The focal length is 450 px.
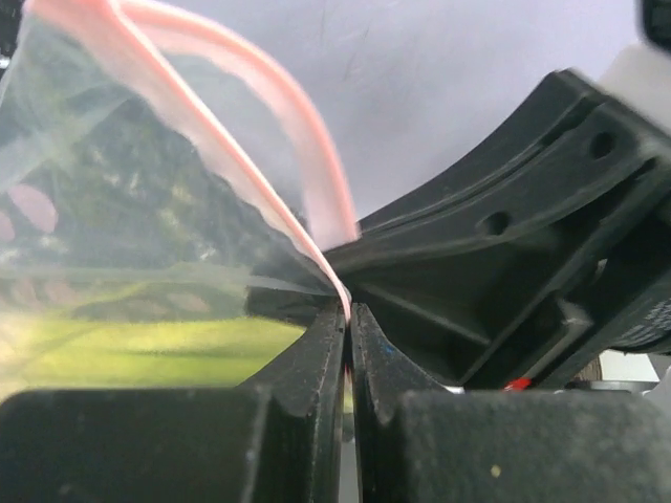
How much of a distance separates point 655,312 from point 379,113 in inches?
16.47

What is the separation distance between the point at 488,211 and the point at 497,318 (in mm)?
37

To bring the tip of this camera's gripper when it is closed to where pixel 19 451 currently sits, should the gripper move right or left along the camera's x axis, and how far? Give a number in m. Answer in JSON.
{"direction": "left", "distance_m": 0.025}

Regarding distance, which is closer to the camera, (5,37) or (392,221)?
(392,221)

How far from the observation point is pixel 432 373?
0.156m

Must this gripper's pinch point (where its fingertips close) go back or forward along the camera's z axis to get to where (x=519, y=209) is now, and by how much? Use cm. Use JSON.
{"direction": "back", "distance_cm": 2.8}

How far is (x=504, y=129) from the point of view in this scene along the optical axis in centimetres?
14.2

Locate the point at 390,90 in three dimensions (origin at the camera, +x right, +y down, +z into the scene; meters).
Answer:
(0.060, -0.174, 0.489)

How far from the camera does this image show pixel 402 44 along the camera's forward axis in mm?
451

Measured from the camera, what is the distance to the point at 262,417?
0.119 feet

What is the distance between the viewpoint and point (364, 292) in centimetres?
14.3

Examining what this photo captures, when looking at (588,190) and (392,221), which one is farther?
(392,221)

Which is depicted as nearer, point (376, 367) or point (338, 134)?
point (376, 367)

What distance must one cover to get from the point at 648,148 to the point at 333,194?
86 mm

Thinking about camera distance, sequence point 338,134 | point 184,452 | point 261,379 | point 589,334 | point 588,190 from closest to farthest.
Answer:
point 184,452 → point 261,379 → point 588,190 → point 589,334 → point 338,134

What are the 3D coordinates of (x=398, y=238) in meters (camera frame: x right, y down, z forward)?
(0.019, -0.004, 0.135)

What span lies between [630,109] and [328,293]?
101 millimetres

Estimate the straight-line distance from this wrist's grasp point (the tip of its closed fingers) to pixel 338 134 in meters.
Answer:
0.435

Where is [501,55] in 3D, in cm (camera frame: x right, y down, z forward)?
(16.0, -18.8, 42.7)

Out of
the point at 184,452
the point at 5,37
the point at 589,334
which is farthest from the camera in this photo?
the point at 5,37

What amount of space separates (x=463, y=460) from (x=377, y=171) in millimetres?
559

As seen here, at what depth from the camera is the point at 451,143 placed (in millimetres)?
511

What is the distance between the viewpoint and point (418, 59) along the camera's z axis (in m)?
0.456

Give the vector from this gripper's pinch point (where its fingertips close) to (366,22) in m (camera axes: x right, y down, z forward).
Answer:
(0.027, -0.245, 0.298)

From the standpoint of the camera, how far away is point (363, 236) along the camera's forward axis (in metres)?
0.142

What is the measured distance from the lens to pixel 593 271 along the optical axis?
129 millimetres

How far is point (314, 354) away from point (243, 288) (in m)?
0.062
